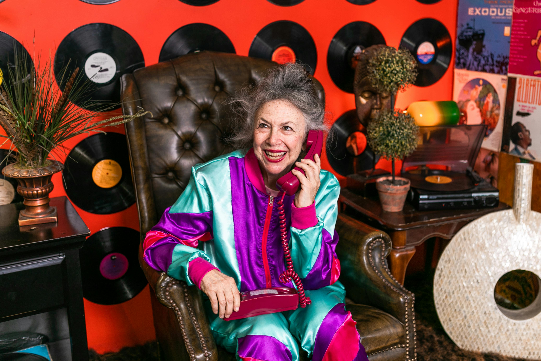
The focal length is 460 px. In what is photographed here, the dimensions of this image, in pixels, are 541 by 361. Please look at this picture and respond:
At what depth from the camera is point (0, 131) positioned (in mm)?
1968

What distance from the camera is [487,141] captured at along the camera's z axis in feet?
8.71

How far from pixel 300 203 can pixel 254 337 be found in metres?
0.46

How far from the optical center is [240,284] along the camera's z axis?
167 centimetres

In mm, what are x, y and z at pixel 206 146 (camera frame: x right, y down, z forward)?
(-279, -150, 2042)

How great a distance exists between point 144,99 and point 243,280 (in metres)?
0.85

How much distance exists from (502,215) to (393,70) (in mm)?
834

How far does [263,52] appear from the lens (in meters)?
2.36

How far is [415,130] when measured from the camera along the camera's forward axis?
6.95 feet

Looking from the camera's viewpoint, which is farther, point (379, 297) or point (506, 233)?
point (506, 233)

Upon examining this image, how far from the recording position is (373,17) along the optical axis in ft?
8.48

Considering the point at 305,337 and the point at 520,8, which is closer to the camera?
the point at 305,337

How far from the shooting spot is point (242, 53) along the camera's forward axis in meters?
2.33

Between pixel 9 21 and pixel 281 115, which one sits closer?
pixel 281 115

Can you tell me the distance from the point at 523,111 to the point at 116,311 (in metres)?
2.31

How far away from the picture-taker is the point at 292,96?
1.64 m

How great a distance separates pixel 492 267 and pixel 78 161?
195cm

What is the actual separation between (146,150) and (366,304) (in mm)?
1088

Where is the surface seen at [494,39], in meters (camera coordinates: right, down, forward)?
(1.21, -0.76, 2.52)

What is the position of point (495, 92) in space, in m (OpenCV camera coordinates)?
(1.24, -0.48, 2.56)

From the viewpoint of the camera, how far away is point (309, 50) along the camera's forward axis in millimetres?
2465

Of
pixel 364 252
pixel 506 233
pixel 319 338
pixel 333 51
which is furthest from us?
pixel 333 51

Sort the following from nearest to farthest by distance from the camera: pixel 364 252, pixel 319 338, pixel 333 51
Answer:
pixel 319 338
pixel 364 252
pixel 333 51
